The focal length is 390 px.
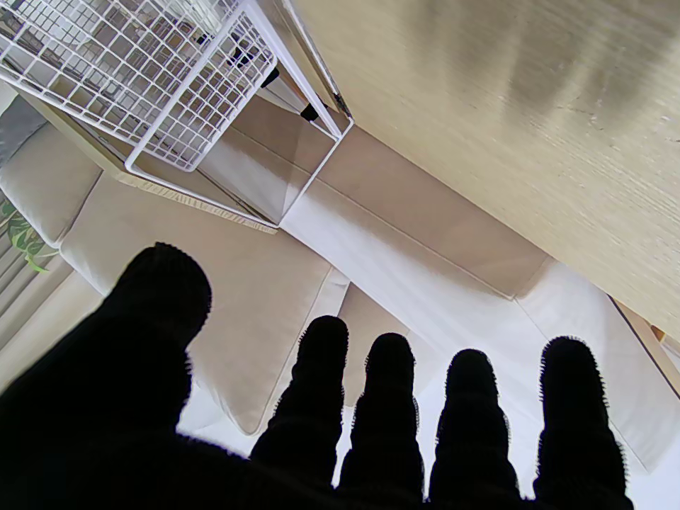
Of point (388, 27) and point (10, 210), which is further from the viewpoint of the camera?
point (10, 210)

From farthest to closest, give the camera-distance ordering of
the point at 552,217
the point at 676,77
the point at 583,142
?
1. the point at 552,217
2. the point at 583,142
3. the point at 676,77

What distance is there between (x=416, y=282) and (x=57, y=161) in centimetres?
55.3

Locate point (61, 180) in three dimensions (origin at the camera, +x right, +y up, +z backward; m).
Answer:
(-0.403, 0.108, -0.563)

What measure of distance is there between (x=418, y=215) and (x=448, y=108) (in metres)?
0.22

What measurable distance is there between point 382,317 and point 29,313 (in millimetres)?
471

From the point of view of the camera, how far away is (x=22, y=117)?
639 mm

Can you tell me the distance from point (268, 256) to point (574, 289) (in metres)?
0.37

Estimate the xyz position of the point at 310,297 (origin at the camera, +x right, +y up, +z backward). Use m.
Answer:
(-0.037, -0.055, -0.502)

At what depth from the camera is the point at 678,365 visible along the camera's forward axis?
410 mm

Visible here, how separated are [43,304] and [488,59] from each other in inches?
23.58

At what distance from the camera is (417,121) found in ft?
1.00

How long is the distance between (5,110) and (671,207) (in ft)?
2.92

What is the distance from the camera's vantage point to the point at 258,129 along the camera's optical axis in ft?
1.75

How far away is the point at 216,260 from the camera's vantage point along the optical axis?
527mm

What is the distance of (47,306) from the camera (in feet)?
1.71

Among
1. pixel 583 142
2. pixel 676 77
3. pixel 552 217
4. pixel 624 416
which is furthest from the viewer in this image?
pixel 624 416

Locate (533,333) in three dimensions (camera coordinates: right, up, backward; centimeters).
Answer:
(22.4, -9.0, -44.2)

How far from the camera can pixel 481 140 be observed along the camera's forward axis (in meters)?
0.26

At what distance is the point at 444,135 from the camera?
29.0cm

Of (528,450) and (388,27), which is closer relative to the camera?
(388,27)

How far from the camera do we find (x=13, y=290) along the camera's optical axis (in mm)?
523

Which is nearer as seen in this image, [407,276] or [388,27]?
[388,27]
